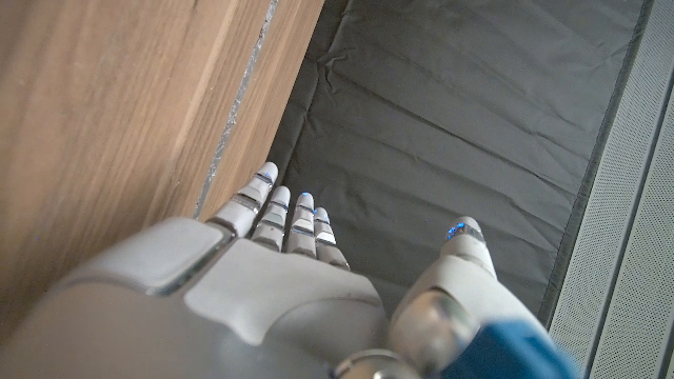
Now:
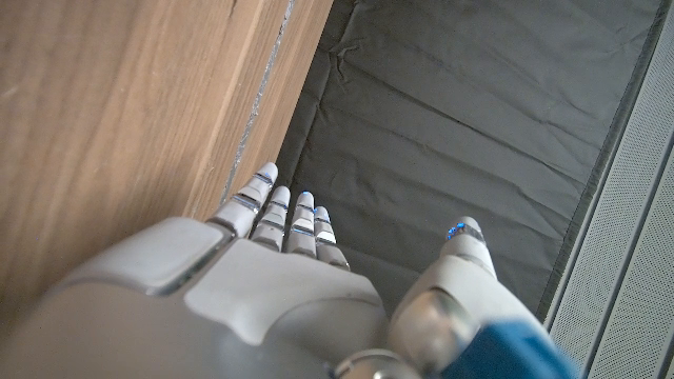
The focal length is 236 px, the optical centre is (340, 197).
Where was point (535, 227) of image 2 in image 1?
[529, 240]
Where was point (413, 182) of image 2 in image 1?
[405, 195]
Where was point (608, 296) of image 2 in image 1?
[600, 306]
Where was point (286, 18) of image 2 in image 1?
[268, 21]
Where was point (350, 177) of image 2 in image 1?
[339, 190]
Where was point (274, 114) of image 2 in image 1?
[256, 124]
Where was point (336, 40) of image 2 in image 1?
[324, 50]
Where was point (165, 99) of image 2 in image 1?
[101, 99]
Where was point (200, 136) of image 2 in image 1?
[159, 146]
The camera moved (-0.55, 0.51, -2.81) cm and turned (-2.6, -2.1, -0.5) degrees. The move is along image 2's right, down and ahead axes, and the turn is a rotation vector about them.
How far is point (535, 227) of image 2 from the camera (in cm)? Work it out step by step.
Same point in image 1: (529, 240)
Lens distortion: small
Corrected for the turn = (529, 240) rotated by (2.6, 2.1, 0.5) degrees = (542, 232)
Parallax in x = 542 − 535 = 7 px, too small to triangulate
Estimated depth ≈ 64.3 cm
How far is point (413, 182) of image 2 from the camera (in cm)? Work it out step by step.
Same point in image 1: (405, 195)
Lens distortion: small
Corrected for the turn = (405, 195) rotated by (2.6, 2.1, 0.5) degrees = (415, 185)
Parallax in y = 185 − 182 = 3 px, too small to triangulate
Estimated depth ≈ 59.9 cm
